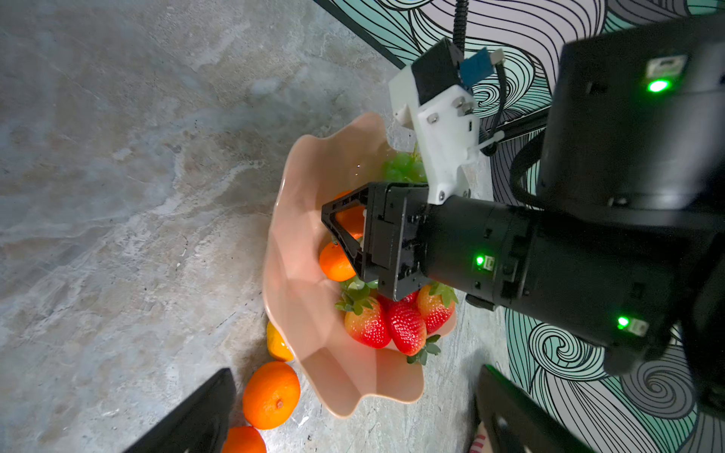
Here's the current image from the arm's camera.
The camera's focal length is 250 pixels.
From the tips of the fingers, how far is it to the fruit bowl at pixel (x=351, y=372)?
14.8 cm
